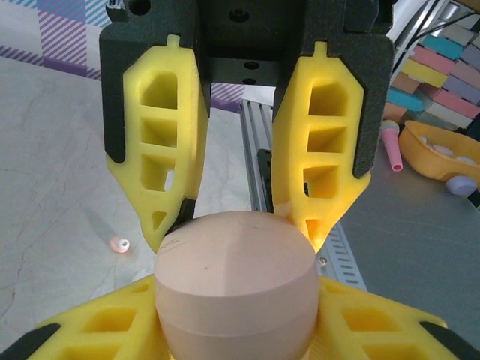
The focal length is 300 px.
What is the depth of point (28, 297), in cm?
25.7
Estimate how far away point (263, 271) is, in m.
0.063
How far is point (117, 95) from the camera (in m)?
0.082
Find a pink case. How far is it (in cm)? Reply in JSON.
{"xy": [236, 288], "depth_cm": 5.8}
